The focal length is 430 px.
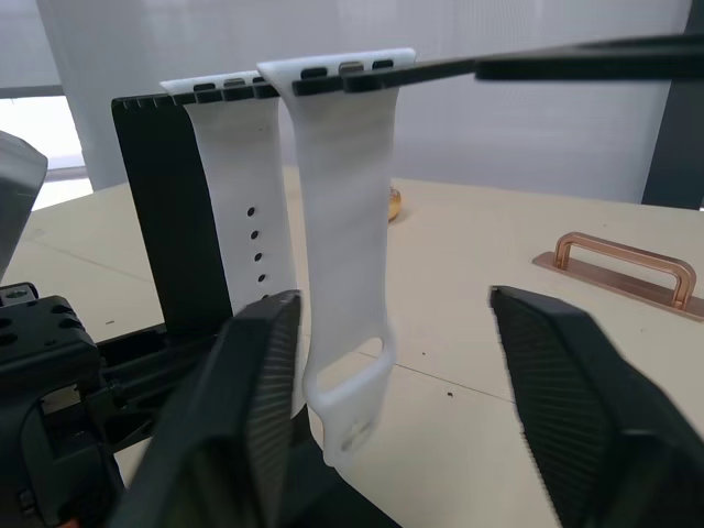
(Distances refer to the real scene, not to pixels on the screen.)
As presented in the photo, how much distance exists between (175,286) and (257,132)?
0.053m

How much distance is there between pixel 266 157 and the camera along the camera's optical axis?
4.58 inches

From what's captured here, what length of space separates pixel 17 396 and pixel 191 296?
4.9 centimetres

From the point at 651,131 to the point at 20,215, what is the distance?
770mm

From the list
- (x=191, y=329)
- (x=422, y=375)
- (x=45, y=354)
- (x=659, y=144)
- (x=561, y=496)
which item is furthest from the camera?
(x=659, y=144)

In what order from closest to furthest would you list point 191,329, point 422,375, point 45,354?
1. point 45,354
2. point 191,329
3. point 422,375

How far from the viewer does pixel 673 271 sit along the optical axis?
32.6 centimetres

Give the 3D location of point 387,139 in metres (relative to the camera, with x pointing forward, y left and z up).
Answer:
(0.093, -0.008, 0.027)

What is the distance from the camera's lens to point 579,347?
68 mm

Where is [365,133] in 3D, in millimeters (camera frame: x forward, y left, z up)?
(89, -3, 27)

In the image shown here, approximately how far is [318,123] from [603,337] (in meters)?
0.061

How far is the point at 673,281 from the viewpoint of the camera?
13.90 inches

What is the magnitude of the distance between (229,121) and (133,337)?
0.072 meters

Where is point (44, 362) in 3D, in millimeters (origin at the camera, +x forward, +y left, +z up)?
(100, 70, -22)

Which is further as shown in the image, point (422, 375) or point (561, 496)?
point (422, 375)

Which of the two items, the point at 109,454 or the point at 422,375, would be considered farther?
the point at 422,375

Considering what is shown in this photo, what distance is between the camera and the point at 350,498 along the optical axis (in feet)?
0.617

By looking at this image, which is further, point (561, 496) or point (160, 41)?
point (160, 41)

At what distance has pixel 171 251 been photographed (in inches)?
4.93

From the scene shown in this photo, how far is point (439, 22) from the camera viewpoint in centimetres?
67.6

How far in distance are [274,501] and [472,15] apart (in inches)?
29.23

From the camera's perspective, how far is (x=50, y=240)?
51.2cm

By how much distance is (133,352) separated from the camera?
0.130 metres
